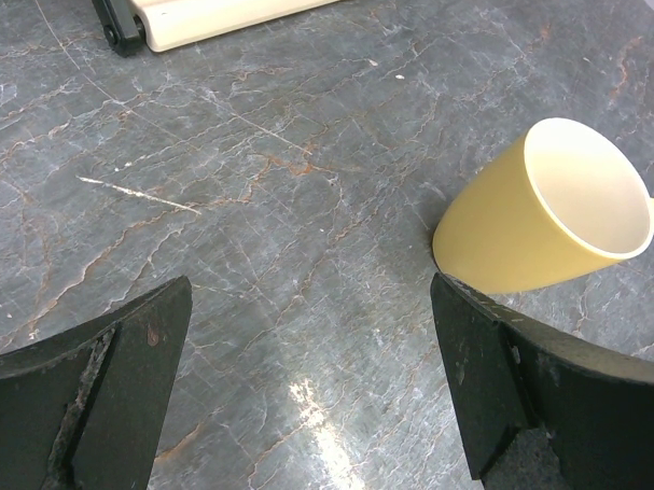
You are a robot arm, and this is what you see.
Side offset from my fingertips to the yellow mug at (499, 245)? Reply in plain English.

Roughly 10.0 cm to the right for the yellow mug at (499, 245).

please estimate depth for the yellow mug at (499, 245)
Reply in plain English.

Around 22.4 cm.

